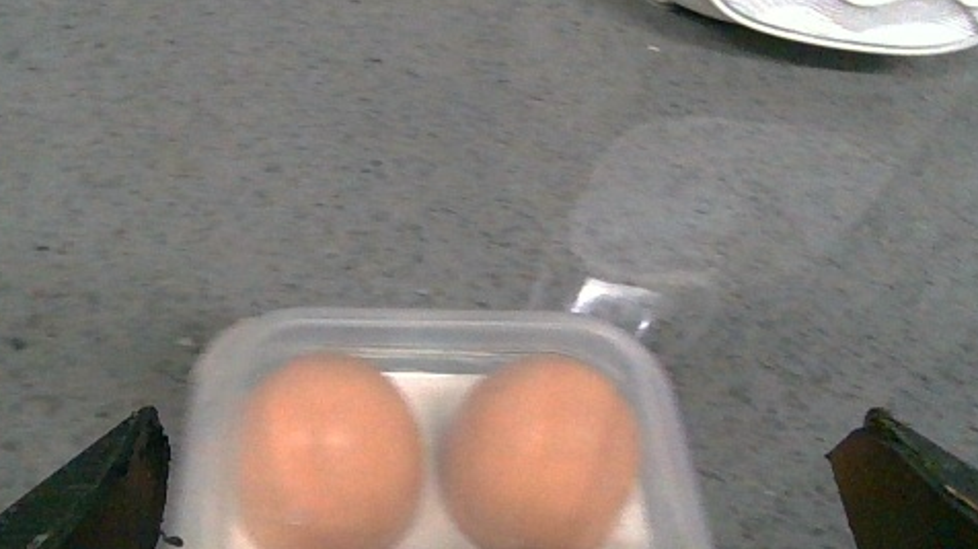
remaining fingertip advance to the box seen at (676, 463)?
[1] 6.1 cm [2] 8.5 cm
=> [1] 6.1 cm
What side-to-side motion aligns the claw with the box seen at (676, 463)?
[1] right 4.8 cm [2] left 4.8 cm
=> [1] right 4.8 cm
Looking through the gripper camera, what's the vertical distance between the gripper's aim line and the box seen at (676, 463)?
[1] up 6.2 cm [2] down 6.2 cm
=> [2] down 6.2 cm
